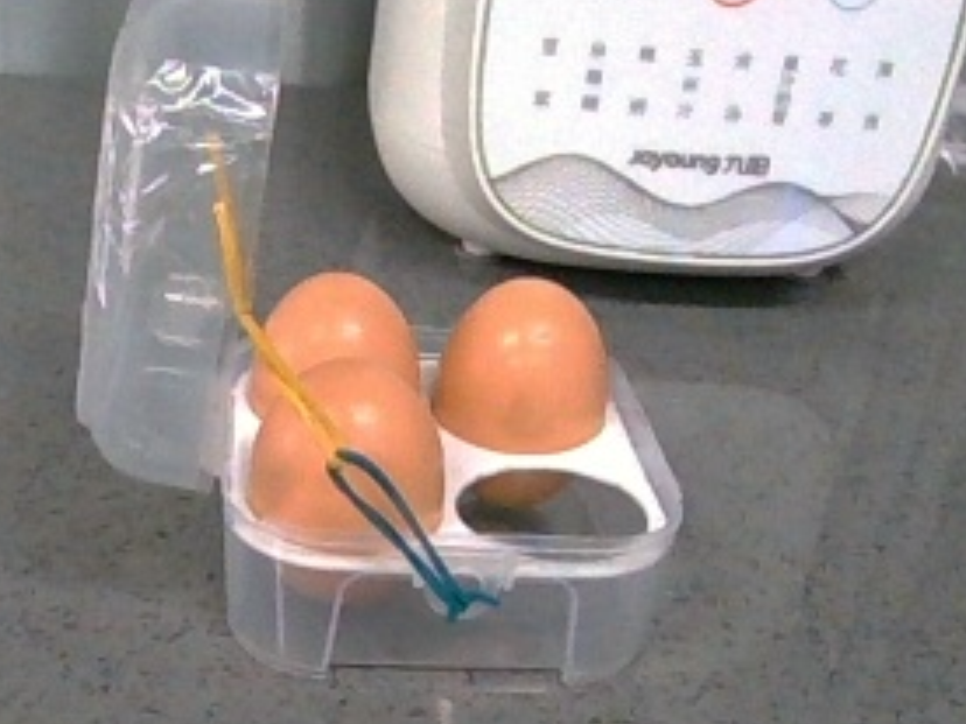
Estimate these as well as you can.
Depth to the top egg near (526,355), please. About 12.9 in
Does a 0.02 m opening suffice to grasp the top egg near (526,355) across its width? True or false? False
